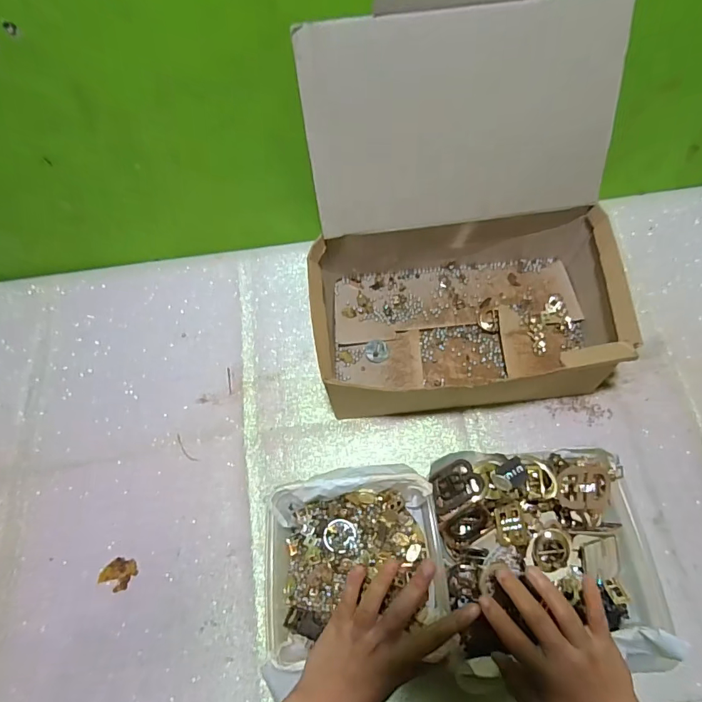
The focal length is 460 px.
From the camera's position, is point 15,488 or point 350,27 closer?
point 350,27

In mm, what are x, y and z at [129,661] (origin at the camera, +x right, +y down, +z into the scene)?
(-223, 315, 451)

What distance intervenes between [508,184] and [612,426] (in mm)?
301

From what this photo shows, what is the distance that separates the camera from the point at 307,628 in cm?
41.0

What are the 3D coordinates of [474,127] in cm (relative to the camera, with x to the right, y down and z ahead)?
(13.3, -23.5, 50.3)

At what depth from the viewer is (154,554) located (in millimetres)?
497

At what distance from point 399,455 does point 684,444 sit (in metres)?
0.323

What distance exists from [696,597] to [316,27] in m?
0.655

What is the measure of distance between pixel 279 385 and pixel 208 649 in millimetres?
293

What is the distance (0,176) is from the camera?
55.0 cm

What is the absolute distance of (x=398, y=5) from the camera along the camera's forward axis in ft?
1.388

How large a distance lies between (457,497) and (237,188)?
0.449 m

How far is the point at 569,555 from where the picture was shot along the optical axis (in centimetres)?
42.2

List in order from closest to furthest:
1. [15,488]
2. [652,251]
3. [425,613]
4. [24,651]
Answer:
[425,613] → [24,651] → [15,488] → [652,251]

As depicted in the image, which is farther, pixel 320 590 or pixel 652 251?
pixel 652 251

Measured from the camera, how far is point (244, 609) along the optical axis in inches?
18.25

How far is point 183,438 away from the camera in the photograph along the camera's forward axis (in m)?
0.553

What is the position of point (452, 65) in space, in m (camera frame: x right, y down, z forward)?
(0.103, -0.282, 0.478)

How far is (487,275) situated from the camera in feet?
2.024

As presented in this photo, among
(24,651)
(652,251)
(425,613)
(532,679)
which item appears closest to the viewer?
(532,679)

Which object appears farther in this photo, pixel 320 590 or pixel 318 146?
pixel 318 146

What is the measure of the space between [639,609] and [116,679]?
1.715ft

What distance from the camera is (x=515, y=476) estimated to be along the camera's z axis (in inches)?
16.38
